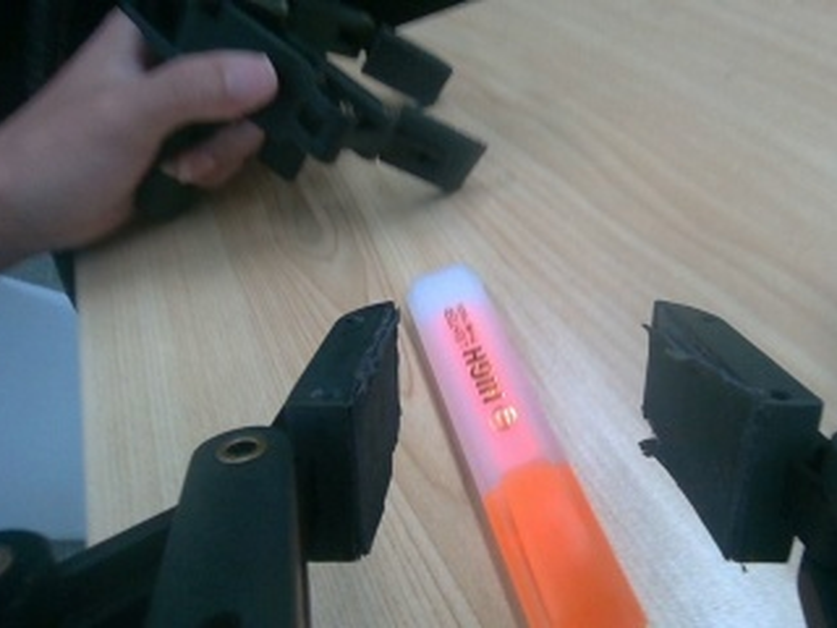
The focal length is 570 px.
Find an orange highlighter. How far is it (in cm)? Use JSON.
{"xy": [574, 592], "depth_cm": 12.2}
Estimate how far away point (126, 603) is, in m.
0.06
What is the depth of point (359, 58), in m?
0.30
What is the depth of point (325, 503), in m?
0.07
